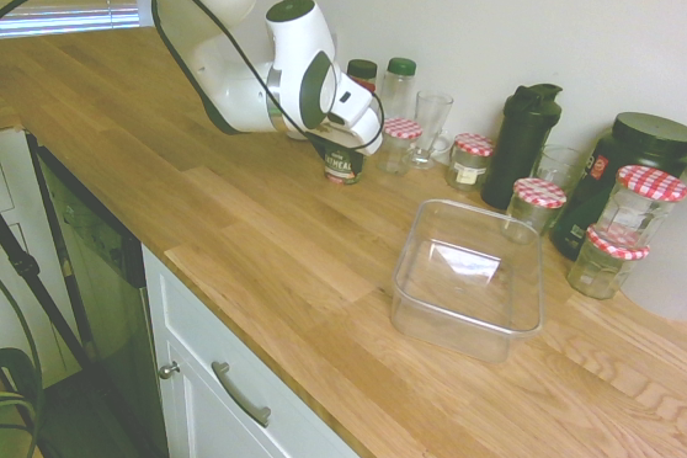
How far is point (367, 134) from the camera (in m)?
0.76
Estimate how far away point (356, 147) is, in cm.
80.9
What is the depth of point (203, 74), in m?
0.61
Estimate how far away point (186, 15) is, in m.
0.46
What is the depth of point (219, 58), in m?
0.63
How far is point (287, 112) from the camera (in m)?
0.64
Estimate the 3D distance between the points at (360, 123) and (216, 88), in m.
0.23
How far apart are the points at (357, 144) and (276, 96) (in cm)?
21.1
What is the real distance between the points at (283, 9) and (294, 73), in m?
0.09
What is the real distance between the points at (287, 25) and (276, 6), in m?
0.05
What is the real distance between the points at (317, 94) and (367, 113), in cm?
15.1
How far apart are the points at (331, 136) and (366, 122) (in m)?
0.09
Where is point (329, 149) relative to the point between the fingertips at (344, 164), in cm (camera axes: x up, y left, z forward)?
3.0, 2.8, 0.4
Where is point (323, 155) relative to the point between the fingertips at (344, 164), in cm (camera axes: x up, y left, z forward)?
1.7, 4.1, 0.0
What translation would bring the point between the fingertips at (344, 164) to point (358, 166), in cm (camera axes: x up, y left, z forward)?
-1.4, -2.3, -5.0
